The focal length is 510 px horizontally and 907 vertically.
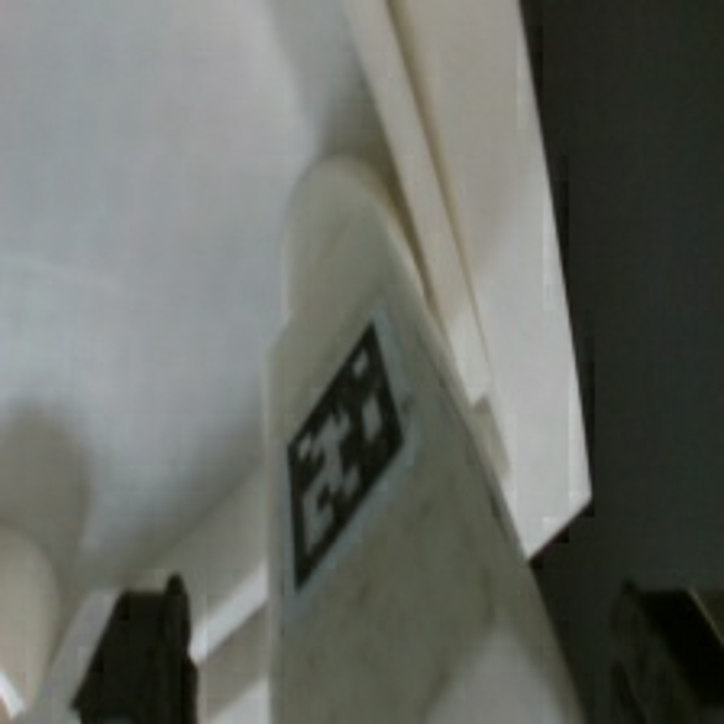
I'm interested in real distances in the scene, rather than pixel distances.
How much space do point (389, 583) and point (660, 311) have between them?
14.6cm

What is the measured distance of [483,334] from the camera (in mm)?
124

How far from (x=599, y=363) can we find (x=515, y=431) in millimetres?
56

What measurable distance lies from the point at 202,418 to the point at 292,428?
63 millimetres

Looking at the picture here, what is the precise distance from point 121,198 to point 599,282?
5.52 inches

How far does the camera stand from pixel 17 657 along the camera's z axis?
0.458 feet

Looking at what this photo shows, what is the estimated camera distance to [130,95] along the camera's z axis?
120 millimetres

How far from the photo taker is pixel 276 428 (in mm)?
97

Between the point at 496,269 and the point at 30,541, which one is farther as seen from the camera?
the point at 30,541

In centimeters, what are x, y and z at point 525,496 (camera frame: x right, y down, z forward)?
(4.3, 2.2, 14.0)

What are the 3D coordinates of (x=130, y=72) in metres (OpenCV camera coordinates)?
(-0.055, -0.037, 0.119)

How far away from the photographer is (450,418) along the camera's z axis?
2.80 inches

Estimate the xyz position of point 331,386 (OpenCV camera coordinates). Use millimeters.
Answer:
(-6, 3, 90)

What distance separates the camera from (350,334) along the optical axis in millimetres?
92

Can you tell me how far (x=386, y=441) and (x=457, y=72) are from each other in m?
0.05

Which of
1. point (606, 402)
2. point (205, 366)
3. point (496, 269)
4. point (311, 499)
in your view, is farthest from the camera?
point (606, 402)

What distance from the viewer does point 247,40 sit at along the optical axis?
0.401 feet

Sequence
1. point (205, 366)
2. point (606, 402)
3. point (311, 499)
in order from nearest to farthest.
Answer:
point (311, 499) → point (205, 366) → point (606, 402)

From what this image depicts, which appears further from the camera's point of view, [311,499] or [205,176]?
[205,176]

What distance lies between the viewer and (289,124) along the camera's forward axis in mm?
129

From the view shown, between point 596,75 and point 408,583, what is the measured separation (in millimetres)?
118

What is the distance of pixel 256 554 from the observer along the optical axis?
0.14m

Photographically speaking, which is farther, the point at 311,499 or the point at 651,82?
the point at 651,82
